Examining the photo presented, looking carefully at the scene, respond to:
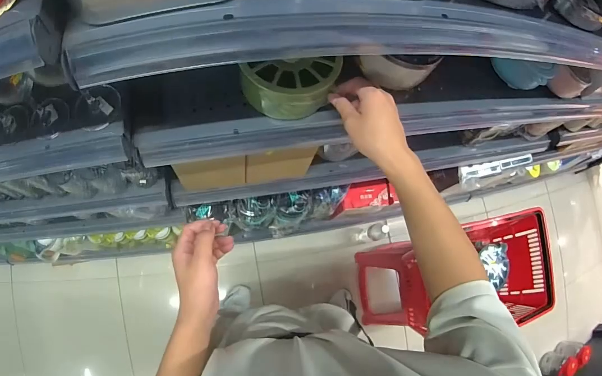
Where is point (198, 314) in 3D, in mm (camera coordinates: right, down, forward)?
(-120, 156, 386)

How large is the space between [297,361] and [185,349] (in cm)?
14.1

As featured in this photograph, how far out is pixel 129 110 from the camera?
0.46 m

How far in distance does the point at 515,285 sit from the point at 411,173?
0.83 metres

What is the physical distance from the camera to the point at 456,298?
359mm

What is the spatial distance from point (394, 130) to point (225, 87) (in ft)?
0.86

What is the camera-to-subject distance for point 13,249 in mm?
929

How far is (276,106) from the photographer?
0.49m

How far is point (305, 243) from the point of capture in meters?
1.41

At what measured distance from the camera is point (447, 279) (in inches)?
14.86

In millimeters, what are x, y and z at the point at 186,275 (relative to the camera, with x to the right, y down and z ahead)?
(-138, 109, 398)

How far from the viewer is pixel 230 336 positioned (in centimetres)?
48.9

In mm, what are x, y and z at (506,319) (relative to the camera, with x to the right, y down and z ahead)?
(237, 149, 321)

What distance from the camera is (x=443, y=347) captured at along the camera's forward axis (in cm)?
36.6

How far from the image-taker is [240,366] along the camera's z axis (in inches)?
13.27
